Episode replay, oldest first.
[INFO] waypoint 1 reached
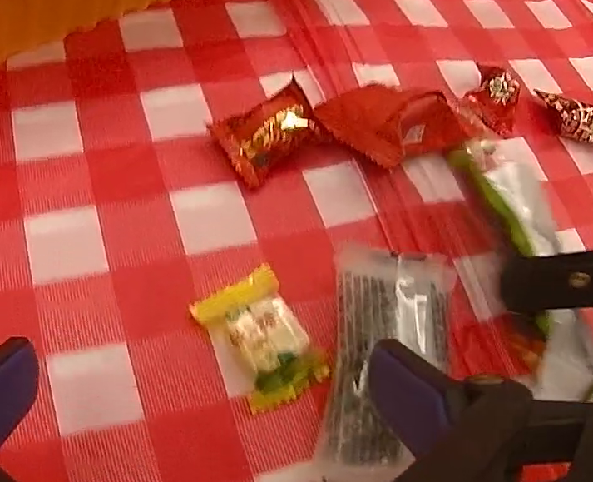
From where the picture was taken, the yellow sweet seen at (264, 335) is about 21 cm away.
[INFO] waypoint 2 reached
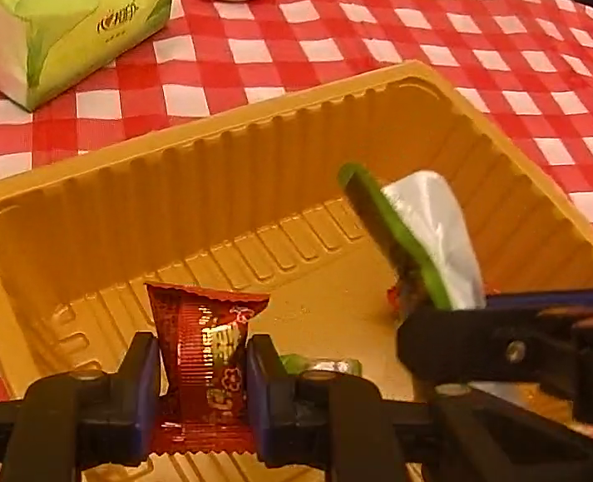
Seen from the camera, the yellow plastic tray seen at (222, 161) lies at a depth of 29 cm.
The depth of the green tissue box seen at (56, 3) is 32 cm.
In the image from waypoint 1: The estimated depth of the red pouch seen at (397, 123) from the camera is 25 cm.
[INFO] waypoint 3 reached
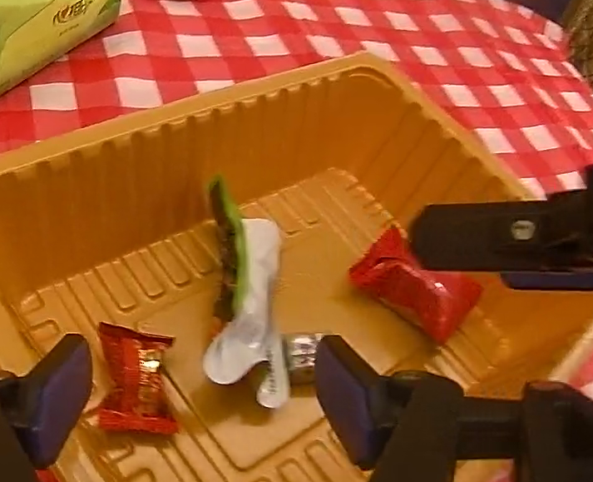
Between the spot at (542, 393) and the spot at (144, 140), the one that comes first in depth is the spot at (542, 393).
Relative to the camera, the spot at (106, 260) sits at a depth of 29 cm.
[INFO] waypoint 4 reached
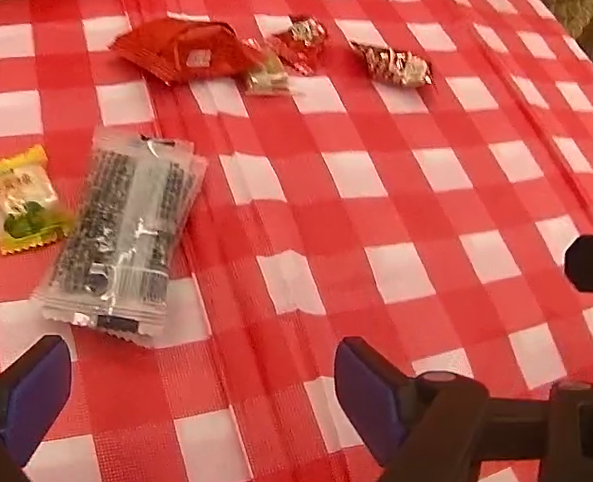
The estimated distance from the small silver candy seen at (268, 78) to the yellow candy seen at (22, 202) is 14 cm.
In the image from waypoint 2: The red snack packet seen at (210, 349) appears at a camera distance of 15 cm.
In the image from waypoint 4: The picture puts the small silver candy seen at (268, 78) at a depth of 31 cm.
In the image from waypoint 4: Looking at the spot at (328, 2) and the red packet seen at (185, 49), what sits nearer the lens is the red packet seen at (185, 49).
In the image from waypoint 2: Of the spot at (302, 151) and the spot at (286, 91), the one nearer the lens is the spot at (302, 151).
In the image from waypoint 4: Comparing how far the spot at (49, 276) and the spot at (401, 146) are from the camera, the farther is the spot at (401, 146).
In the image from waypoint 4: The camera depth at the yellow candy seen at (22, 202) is 22 cm.
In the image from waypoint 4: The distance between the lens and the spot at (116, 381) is 21 cm.
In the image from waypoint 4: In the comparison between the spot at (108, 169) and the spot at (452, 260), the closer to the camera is the spot at (108, 169).
